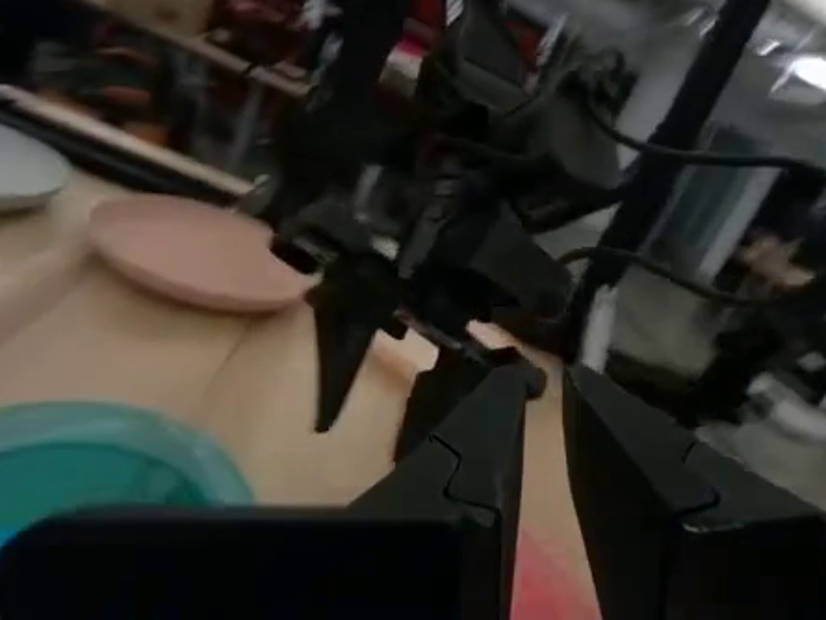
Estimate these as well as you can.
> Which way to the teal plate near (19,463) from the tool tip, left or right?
left
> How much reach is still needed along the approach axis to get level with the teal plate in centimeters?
15.5 cm
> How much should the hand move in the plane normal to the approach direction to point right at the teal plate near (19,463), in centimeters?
left by 25.1 cm; down by 12.8 cm
